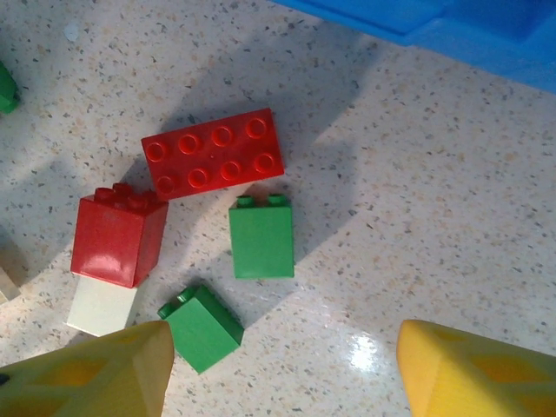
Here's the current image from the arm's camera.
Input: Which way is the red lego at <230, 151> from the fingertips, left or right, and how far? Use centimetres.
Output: 2.5 centimetres to the left.
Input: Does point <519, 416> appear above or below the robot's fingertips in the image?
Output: Below.
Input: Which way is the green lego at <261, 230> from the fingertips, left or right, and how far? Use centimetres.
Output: 1.0 centimetres to the left.
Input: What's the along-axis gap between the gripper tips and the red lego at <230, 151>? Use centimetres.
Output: 8.7 centimetres.
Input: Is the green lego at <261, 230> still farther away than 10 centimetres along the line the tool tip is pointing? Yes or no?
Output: No.
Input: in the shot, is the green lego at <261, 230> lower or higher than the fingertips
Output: Higher.
